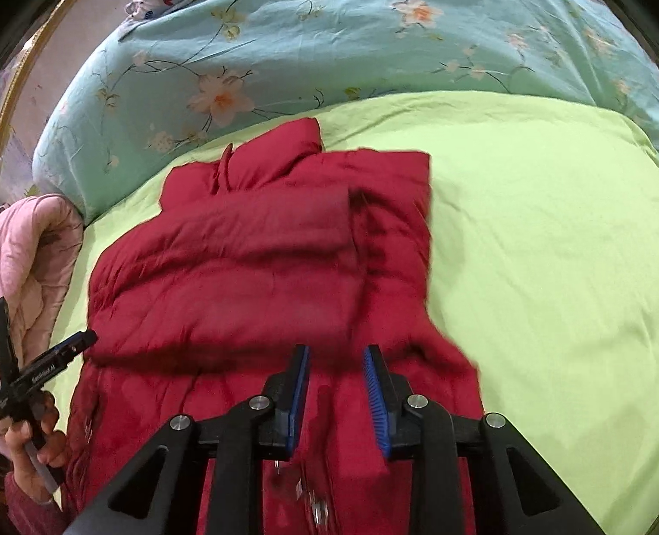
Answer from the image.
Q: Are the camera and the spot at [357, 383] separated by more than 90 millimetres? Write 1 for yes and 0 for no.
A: 1
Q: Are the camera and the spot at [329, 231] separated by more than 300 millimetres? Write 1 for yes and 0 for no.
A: 0
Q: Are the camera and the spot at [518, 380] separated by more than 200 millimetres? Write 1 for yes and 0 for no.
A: 0
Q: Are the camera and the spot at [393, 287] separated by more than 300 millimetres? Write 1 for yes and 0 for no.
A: 0
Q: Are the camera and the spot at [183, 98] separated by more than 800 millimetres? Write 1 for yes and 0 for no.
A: 0
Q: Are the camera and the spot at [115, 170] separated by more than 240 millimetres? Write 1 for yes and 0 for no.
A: 1
